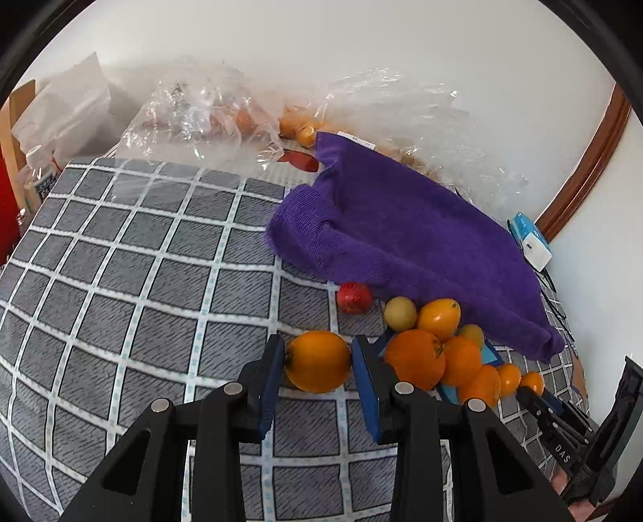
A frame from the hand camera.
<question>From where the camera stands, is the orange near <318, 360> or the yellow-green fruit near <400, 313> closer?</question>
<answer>The orange.</answer>
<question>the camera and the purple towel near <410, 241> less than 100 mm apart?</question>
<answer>No.</answer>
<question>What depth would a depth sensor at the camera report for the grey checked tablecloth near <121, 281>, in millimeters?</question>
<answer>123 mm.</answer>
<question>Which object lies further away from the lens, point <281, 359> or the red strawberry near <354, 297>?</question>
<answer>The red strawberry near <354, 297>.</answer>
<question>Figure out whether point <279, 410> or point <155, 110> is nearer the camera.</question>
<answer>Point <279, 410>.</answer>
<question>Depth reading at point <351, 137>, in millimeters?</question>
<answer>307 mm.</answer>
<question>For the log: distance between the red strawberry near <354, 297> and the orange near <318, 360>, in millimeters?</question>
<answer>62 mm.</answer>
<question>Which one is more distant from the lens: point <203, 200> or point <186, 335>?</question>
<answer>Point <203, 200>.</answer>
